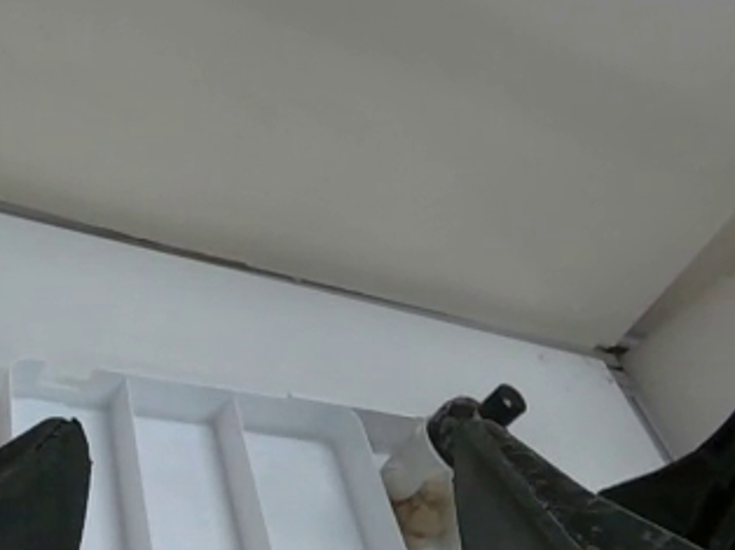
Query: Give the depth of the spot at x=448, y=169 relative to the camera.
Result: The spot at x=448, y=169 has a depth from the camera of 85.5 centimetres.
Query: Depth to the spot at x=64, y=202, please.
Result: The camera sees the spot at x=64, y=202 at a depth of 74.4 centimetres.
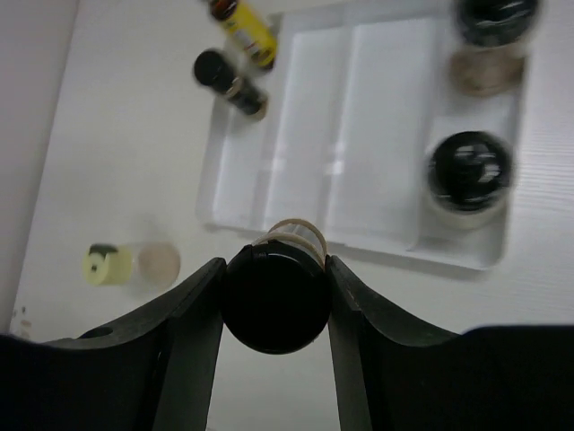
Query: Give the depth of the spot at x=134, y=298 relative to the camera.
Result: The spot at x=134, y=298 has a depth from the camera of 50.5 centimetres.
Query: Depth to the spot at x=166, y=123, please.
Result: The camera sees the spot at x=166, y=123 at a depth of 52.6 centimetres.
